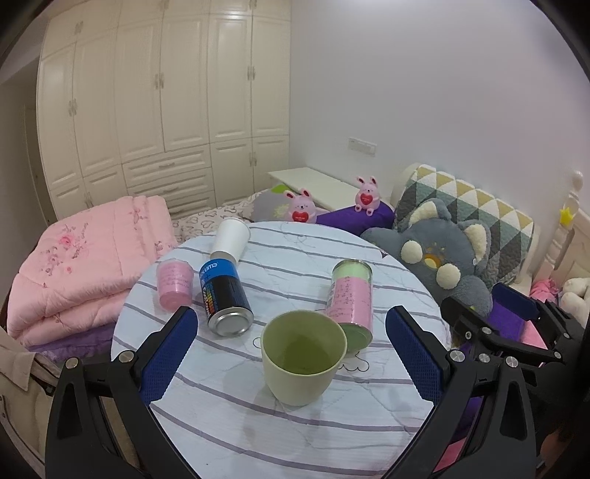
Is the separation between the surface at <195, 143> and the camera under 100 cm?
nope
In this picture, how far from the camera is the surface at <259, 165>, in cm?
208.5
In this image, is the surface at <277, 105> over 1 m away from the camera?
yep
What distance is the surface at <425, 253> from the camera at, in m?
0.750
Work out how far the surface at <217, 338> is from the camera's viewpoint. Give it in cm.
29.4
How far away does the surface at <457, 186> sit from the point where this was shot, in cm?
78.8
